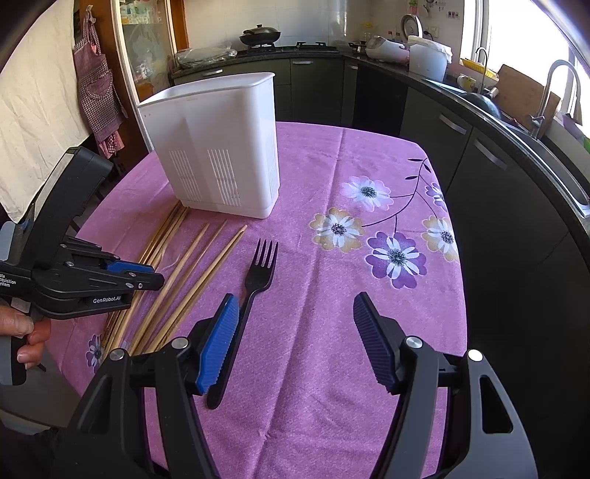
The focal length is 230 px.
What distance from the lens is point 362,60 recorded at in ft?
3.173

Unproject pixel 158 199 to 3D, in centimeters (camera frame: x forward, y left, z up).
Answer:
(30.7, 21.2, 6.8)

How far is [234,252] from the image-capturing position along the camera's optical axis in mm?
240

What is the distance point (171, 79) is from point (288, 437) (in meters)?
1.960

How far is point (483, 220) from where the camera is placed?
47.8 cm

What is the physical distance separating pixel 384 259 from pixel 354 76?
1.494 m

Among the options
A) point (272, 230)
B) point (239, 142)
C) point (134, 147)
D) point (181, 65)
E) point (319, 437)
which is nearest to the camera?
point (319, 437)

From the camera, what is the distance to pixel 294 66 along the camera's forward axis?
49.85 inches

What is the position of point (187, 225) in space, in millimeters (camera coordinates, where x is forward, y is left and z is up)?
(267, 134, 22)

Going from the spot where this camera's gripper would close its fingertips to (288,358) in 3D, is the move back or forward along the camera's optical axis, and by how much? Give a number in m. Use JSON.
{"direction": "forward", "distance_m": 0.041}

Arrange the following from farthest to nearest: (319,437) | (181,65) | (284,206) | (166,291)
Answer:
1. (181,65)
2. (284,206)
3. (166,291)
4. (319,437)

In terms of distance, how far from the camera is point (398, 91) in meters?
0.760

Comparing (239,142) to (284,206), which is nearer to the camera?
(239,142)

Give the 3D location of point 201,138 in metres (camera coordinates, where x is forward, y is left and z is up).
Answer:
(0.187, 0.087, 0.099)

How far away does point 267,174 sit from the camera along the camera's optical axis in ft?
0.741

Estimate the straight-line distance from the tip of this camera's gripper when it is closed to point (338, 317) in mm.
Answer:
79

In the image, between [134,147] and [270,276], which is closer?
[270,276]

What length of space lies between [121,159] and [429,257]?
1.697 metres

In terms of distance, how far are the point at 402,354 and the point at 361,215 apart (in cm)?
21.3

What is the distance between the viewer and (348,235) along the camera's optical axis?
0.248 m

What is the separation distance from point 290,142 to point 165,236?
0.270 meters

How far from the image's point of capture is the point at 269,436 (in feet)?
0.421

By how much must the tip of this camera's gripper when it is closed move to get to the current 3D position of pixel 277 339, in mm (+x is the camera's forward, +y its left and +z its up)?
(52, 14, -46)

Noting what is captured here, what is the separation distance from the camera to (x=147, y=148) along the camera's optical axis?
1.065 meters

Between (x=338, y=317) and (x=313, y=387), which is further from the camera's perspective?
(x=338, y=317)

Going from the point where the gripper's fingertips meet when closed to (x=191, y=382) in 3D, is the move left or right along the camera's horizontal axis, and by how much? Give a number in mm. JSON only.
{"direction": "left", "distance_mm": 32}

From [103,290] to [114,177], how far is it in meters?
2.400
